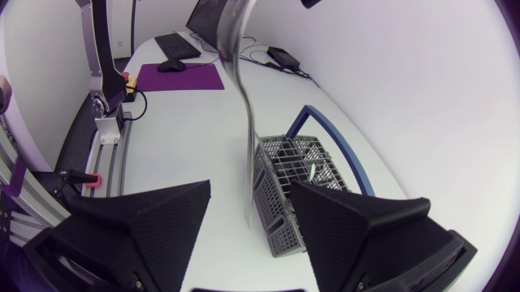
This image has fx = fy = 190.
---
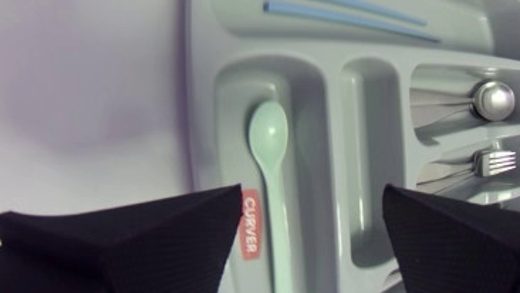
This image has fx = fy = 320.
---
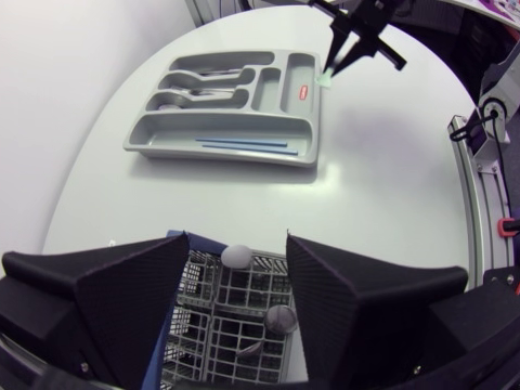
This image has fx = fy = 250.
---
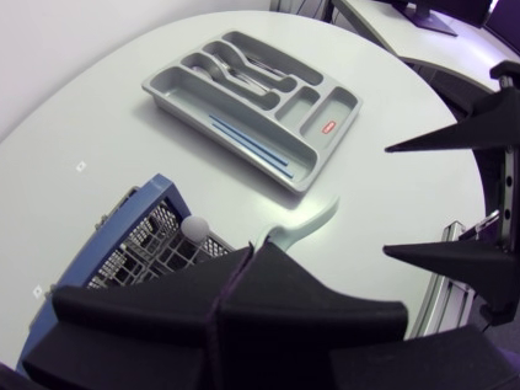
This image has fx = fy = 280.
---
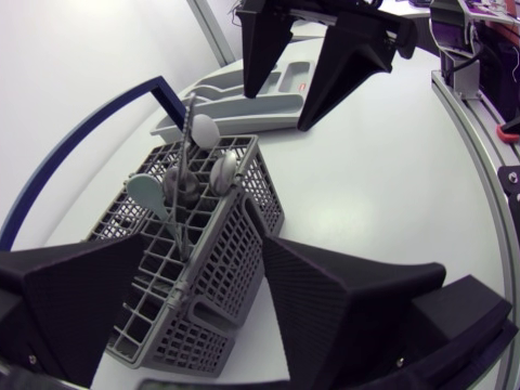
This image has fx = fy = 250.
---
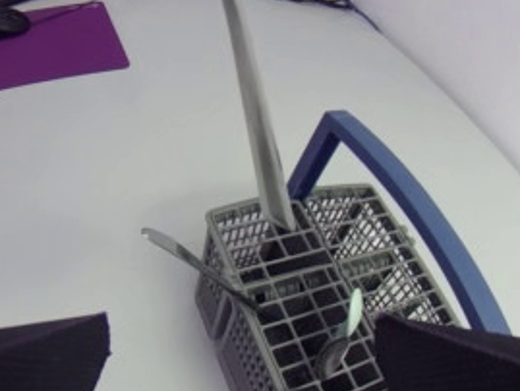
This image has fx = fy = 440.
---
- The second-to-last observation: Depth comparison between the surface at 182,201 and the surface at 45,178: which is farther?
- the surface at 182,201
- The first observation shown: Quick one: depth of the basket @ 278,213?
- 0.286 m
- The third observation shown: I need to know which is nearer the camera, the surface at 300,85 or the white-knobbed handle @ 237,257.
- the white-knobbed handle @ 237,257
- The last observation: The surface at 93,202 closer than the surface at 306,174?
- no
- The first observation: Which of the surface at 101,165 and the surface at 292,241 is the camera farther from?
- the surface at 101,165
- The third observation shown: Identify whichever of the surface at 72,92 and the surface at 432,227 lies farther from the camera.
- the surface at 72,92
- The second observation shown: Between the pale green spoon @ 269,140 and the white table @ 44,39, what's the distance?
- 0.143 m
